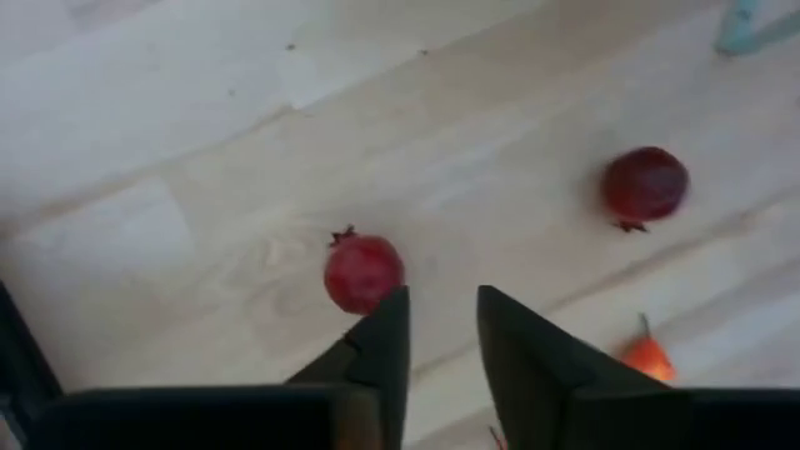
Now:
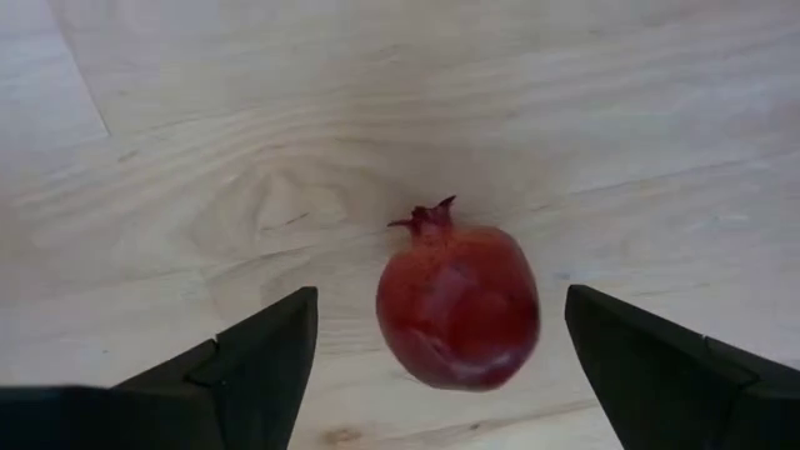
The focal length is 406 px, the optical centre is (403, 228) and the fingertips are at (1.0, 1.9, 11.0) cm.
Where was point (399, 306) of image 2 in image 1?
[332, 272]
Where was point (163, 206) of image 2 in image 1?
[218, 266]
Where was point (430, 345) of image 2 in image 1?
[343, 283]
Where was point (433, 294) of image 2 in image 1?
[345, 262]
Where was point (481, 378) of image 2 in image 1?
[370, 293]
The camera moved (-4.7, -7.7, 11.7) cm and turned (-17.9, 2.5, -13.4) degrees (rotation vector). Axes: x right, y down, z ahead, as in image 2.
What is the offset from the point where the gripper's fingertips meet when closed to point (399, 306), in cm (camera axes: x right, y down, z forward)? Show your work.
Match in image 1: (332, 272)
Lens distortion: small
Without the rotation = (332, 272) rotated by (17.9, -2.5, 13.4) degrees = (318, 124)
Shift in y = 124 - 306 = -182 px
Pixels from centre = 124 - 228 = -104 px
Depth = (focal length · move down - pixels from centre · move ahead) / shift = (406 · (-7.7) - (-104) · 11.7) / (-182) = (-3126.2 - (-1216.8)) / (-182) = -1909.4 / (-182) = 10.5 cm
Right of the camera = (x - centre x) · depth / focal length = (399 - 403) · 10.5 / 406 = -0.1 cm
Down from the camera = (y - centre y) · depth / focal length = (306 - 228) · 10.5 / 406 = 2.0 cm
From the fingertips = (right, down, depth) - fingertips = (-0.1, 2.0, 10.5) - (1.0, 1.9, 11.0) = (-1.1, 0.1, -0.5) cm
Between the fingers? yes
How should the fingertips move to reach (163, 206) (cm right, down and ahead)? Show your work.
Match in image 1: (218, 266)
Lens distortion: small
Without the rotation = (218, 266) rotated by (17.9, -2.5, 13.4) degrees = (200, 89)
Shift in y = 89 - 206 = -117 px
Pixels from centre = 89 - 228 = -139 px
Depth = (focal length · move down - pixels from centre · move ahead) / shift = (406 · (-7.7) - (-139) · 11.7) / (-117) = (-3126.2 - (-1626.3)) / (-117) = -1499.9 / (-117) = 12.8 cm
Right of the camera = (x - centre x) · depth / focal length = (163 - 403) · 12.8 / 406 = -7.6 cm
Down from the camera = (y - centre y) · depth / focal length = (206 - 228) · 12.8 / 406 = -0.7 cm
From the fingertips = (right, down, depth) - fingertips = (-7.6, -0.7, 12.8) - (1.0, 1.9, 11.0) = (-8.6, -2.6, 1.8) cm
Between the fingers? no
